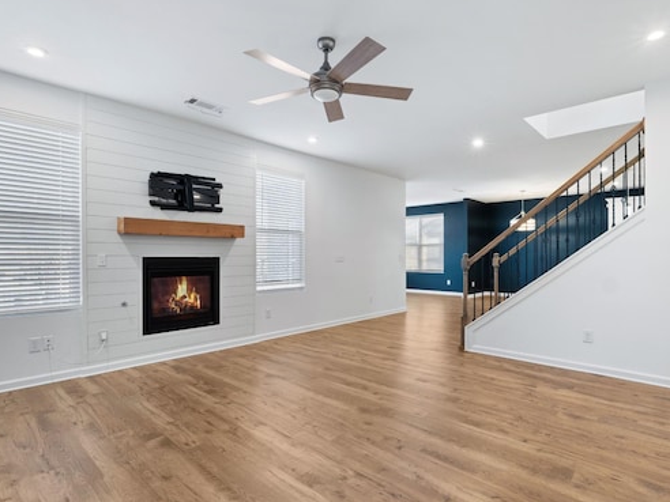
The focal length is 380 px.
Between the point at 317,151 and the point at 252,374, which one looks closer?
the point at 252,374

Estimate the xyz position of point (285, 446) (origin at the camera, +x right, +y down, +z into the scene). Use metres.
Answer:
(-0.30, 1.22, 2.34)

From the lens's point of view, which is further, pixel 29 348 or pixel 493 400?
pixel 29 348

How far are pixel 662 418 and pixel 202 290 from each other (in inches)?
183

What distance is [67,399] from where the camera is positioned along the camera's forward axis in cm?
324

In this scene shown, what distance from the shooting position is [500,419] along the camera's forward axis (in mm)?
2651

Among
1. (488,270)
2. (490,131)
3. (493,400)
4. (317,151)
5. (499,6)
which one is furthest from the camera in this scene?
(488,270)

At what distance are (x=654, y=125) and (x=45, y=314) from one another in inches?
232

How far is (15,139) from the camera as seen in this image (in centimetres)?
363

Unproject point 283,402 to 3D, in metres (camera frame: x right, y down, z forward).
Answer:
(-0.41, 1.23, 3.07)

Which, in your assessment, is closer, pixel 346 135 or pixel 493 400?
pixel 493 400

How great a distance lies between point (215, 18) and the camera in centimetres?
266

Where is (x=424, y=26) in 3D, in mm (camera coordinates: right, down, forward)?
(624, -1550, 2632)

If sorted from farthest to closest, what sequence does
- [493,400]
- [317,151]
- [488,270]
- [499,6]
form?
[488,270], [317,151], [493,400], [499,6]

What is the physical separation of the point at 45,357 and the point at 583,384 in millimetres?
5007

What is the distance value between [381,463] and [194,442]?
1.20 meters

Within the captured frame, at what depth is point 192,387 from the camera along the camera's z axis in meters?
3.47

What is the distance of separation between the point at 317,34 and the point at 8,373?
12.8 ft

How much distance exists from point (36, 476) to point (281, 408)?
4.79 feet

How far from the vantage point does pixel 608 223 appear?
8115 millimetres

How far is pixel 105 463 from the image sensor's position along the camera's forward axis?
2.21m

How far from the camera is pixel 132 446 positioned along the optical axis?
94.0 inches

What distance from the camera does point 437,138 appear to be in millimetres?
5050
